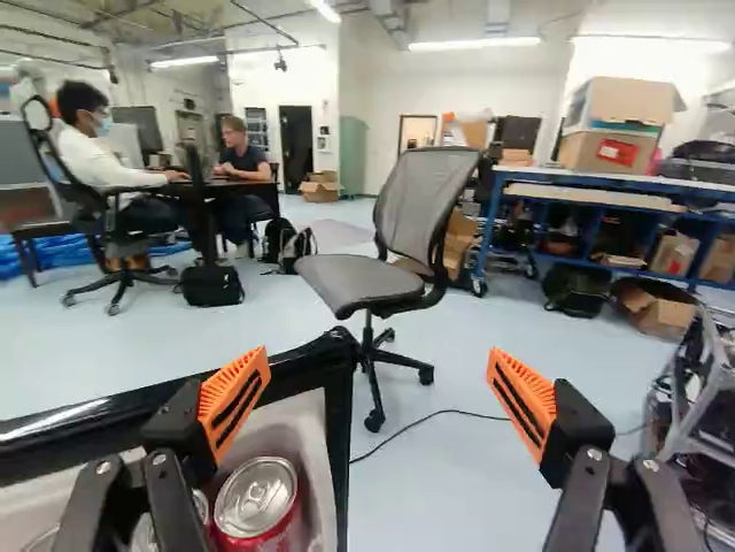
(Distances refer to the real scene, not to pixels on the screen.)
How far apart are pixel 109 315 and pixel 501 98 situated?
678.1 cm

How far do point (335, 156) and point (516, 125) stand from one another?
3864mm

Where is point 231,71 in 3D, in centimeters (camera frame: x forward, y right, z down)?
(605.4, -328.8, -477.0)

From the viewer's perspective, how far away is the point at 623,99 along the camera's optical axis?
1485 millimetres

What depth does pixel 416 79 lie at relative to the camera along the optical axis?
5.733 meters

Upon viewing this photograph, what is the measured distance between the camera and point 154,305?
1871 millimetres

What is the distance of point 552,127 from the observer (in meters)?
5.346

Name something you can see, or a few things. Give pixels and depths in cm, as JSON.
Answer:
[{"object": "silver lid", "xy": [257, 500], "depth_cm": 19.2}]

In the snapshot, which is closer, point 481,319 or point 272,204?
point 481,319

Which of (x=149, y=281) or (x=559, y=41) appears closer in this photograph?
(x=149, y=281)

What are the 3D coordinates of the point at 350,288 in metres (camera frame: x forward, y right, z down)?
(0.973, -0.098, 0.008)

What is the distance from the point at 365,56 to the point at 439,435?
732.3 cm

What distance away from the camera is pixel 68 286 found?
2014 mm

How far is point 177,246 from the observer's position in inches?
106.62

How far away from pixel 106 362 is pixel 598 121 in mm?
2944

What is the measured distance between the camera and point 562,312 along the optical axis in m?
2.103

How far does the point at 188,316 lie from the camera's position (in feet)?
5.781
